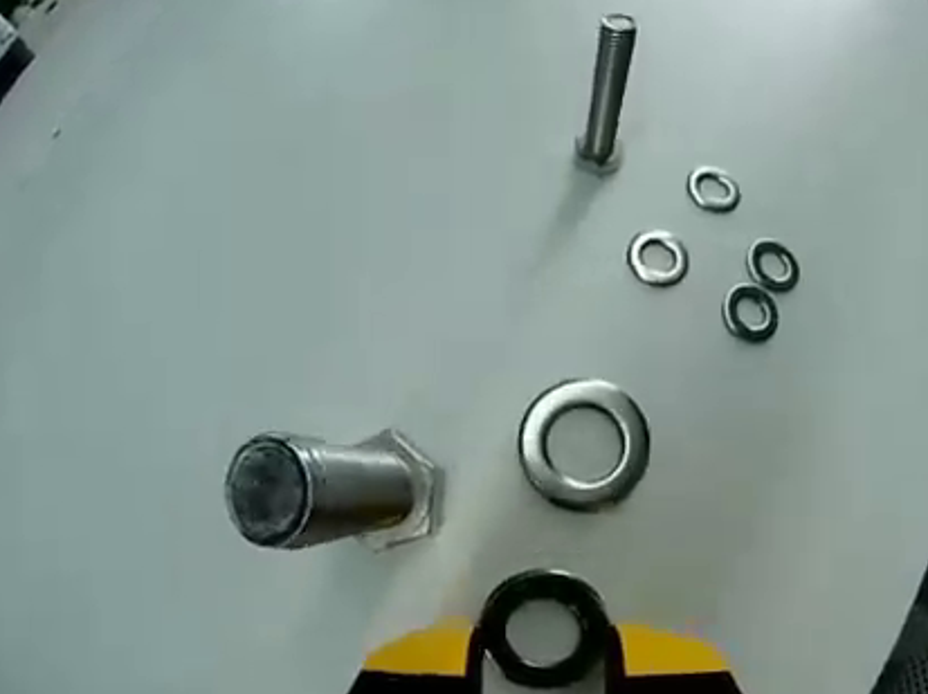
Facing the camera, which way do I nudge the larger silver washer at pixel (598, 396) so it gets nearer the short metal cylinder at pixel (297, 492), my right or left?
Answer: Right.
Splitting the picture with one vertical line so the larger silver washer at pixel (598, 396) and the short metal cylinder at pixel (297, 492) land on different sides, which side gets the larger silver washer at pixel (598, 396): right or left?
Answer: Right.
In a depth map coloured red for near and blue for far, would the larger silver washer at pixel (598, 396) be redder than the short metal cylinder at pixel (297, 492)?
Answer: No.
First claim: the larger silver washer at pixel (598, 396) is closer to the camera than the short metal cylinder at pixel (297, 492). Second claim: the short metal cylinder at pixel (297, 492) is closer to the camera than the larger silver washer at pixel (598, 396). Which should be accepted, the second claim or the first claim?
Answer: The second claim.
If your eyes travel down the frame, which of the slim steel bolt at pixel (598, 149) or the larger silver washer at pixel (598, 396) is the final one they meet?
Answer: The larger silver washer.
Ranked by vertical place in the image, with rank 1 nearest the top edge, which of the slim steel bolt at pixel (598, 149) or the short metal cylinder at pixel (297, 492) has the lower-numbered rank?
Answer: The slim steel bolt.
